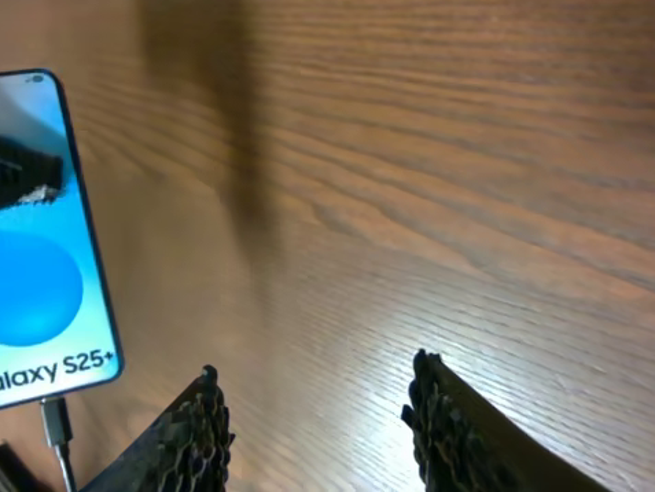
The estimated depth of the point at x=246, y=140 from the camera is twenty-nine centimetres.
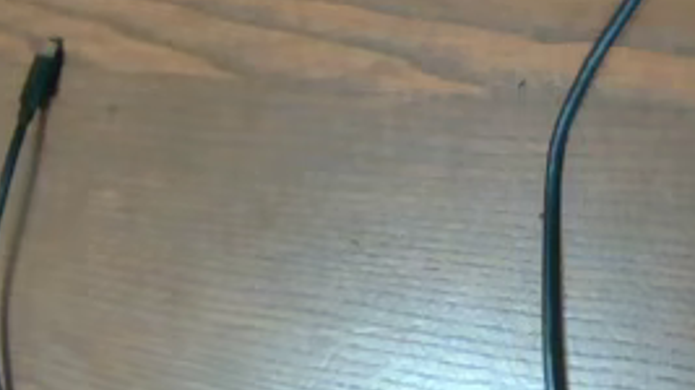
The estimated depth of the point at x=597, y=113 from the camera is twenty-eight centimetres.
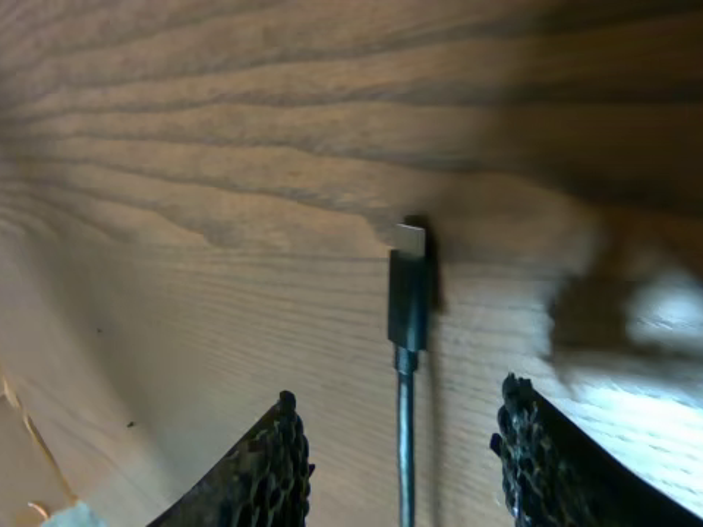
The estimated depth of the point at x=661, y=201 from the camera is seven centimetres.
